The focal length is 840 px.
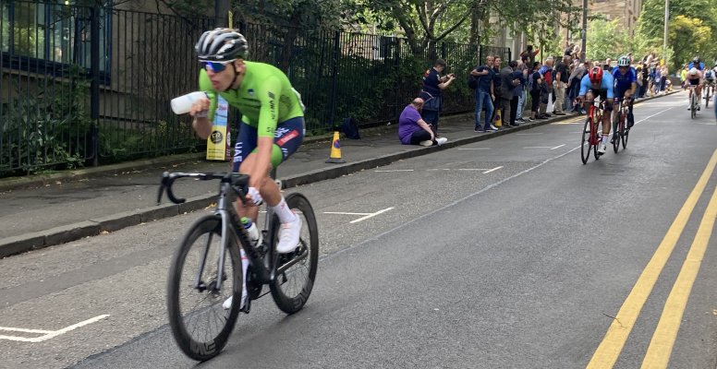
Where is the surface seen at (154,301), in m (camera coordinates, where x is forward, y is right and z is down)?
(6.38, -1.55, 0.89)

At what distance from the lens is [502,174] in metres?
13.9

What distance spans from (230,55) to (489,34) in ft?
85.3

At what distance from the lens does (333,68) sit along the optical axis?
65.5 ft

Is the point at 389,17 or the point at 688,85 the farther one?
the point at 688,85

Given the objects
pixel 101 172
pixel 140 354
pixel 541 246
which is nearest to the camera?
pixel 140 354

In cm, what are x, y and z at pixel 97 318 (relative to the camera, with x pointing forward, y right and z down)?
(591, -184, 95)

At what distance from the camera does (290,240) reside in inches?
221

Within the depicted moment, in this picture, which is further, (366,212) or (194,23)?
(194,23)

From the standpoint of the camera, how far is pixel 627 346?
5.17m

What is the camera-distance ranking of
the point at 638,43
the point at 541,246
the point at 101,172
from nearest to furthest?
the point at 541,246
the point at 101,172
the point at 638,43

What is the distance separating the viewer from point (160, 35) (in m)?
14.4

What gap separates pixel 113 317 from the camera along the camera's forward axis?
5.92 metres

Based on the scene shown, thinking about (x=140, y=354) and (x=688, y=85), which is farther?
(x=688, y=85)

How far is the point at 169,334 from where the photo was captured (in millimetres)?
5496

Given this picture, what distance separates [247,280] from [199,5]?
1180cm

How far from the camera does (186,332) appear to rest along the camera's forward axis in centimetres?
464

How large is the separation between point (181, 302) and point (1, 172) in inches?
325

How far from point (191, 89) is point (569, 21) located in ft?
55.2

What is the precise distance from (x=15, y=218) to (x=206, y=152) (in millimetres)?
5709

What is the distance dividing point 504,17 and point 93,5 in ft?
52.0

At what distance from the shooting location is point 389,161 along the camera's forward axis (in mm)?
16641

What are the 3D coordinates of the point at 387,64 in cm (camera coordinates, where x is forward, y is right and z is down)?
(2294, 80, -330)
